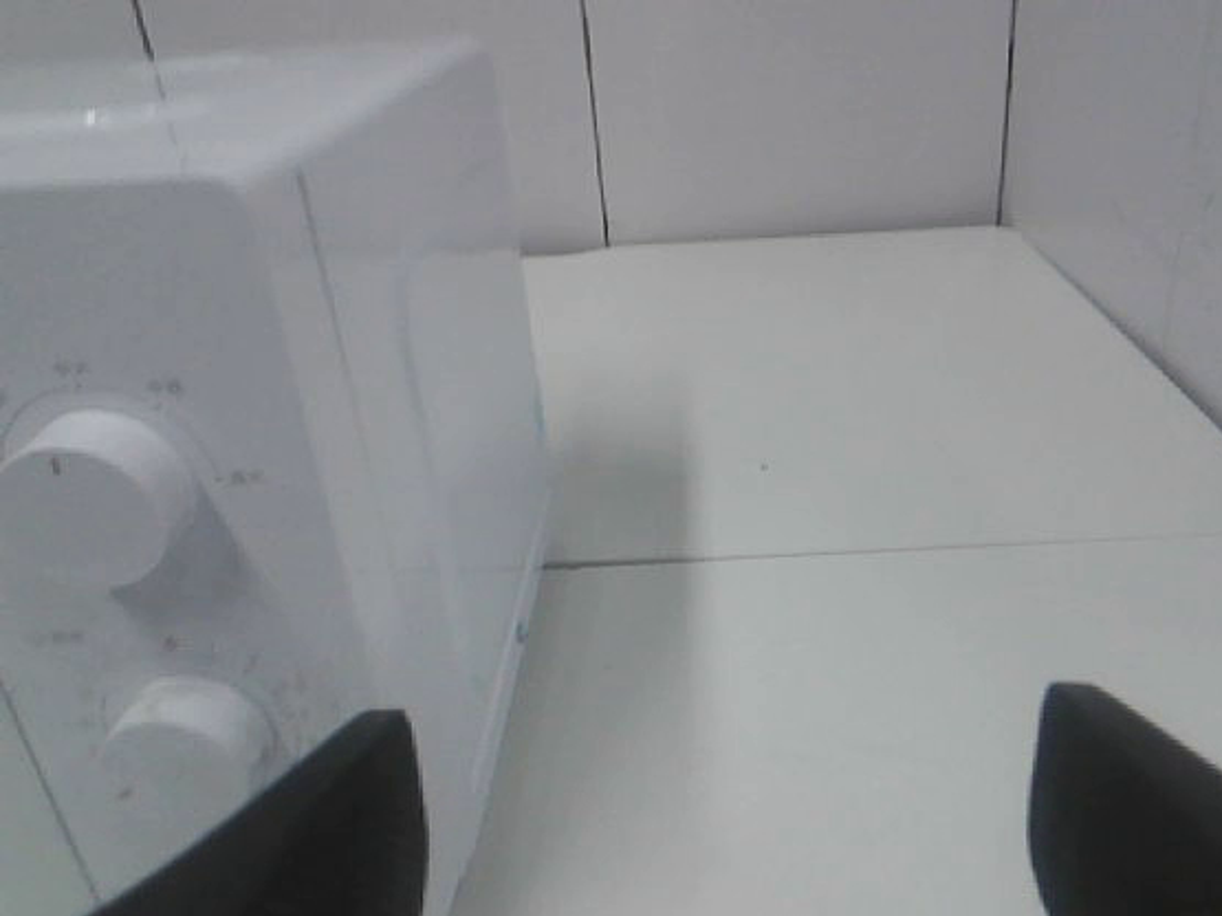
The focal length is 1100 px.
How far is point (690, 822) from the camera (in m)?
0.40
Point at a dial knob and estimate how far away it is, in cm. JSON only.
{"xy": [192, 747], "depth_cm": 26.8}
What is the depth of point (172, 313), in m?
0.23
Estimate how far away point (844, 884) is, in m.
0.37
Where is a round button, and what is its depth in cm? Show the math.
Location: (100, 496)
Endpoints: (99, 410), (99, 584)
Apparent span = 584 - 410 = 174 px
Actual span: about 3.9 cm
Depth = focal length * actual span / apparent span = 1100 * 3.9 / 174 = 24.7 cm
